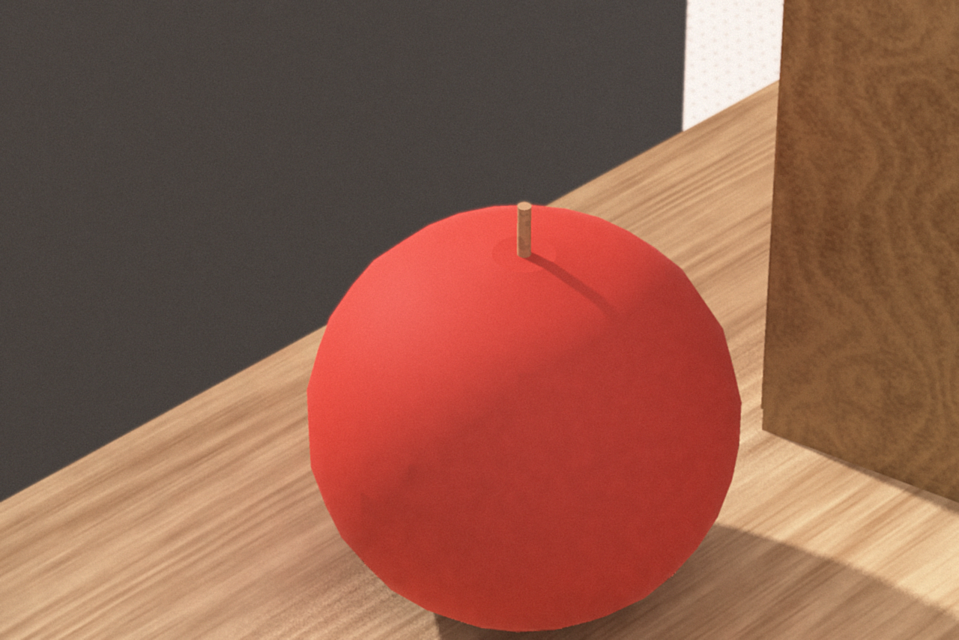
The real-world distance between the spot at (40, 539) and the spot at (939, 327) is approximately 18 cm.
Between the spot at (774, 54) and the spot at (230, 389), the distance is 155 cm.
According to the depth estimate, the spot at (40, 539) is 66 cm from the camera.
